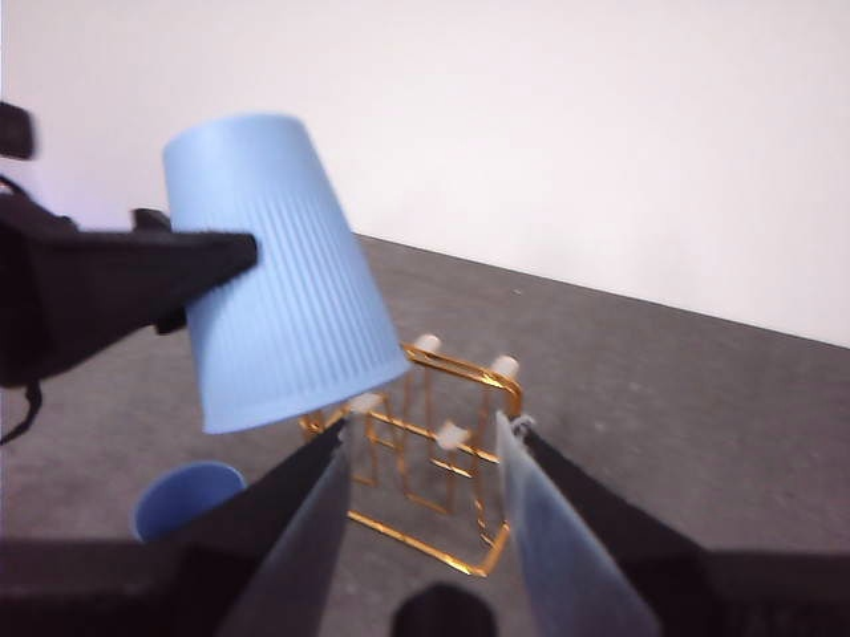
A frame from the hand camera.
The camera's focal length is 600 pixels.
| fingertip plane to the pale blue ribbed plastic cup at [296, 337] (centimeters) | 7 |
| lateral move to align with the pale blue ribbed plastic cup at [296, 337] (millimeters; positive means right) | -47 |
